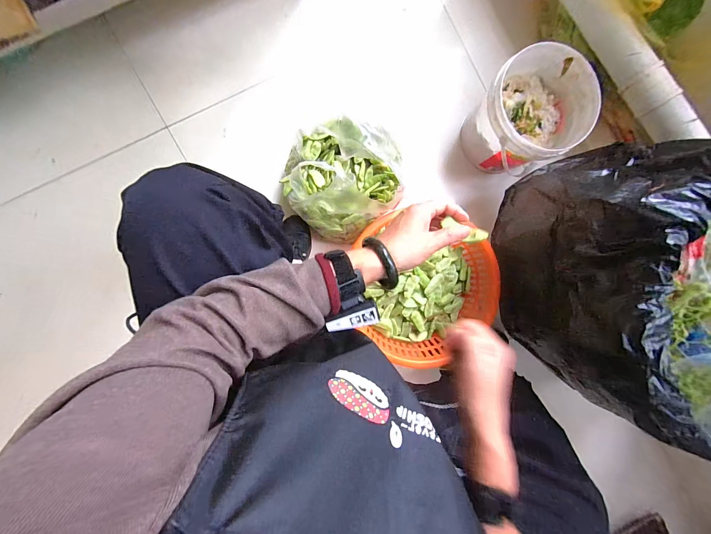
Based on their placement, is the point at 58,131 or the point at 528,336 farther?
the point at 58,131

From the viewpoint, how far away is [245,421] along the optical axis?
212 millimetres

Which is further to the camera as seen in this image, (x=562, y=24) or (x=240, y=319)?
(x=562, y=24)

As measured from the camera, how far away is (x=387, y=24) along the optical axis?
831mm

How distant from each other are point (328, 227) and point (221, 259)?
1.269 ft

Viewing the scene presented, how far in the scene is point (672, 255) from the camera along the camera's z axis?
0.392m

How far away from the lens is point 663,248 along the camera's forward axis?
0.394 m

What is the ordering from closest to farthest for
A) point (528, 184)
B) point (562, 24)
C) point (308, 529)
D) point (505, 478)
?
point (308, 529), point (505, 478), point (528, 184), point (562, 24)

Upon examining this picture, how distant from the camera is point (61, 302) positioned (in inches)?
31.67

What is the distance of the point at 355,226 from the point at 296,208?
0.485 ft

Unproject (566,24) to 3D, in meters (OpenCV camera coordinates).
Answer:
(0.560, -0.646, 0.803)

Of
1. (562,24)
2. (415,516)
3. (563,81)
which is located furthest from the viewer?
(562,24)

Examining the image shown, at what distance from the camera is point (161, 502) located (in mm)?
133

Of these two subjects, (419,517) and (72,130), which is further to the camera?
(72,130)

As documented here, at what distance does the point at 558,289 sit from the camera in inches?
22.43

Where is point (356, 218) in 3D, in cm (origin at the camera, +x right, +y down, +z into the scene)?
(0.2, -11.2, 70.0)

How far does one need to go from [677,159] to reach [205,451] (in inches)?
29.74

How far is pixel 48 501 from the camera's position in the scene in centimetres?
11.8

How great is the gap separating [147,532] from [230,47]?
40.20 inches

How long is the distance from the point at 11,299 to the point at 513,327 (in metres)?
1.234

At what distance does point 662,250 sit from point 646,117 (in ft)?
1.765

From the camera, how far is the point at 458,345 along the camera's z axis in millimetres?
339

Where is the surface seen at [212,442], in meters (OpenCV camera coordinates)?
(-0.092, 0.112, 0.194)
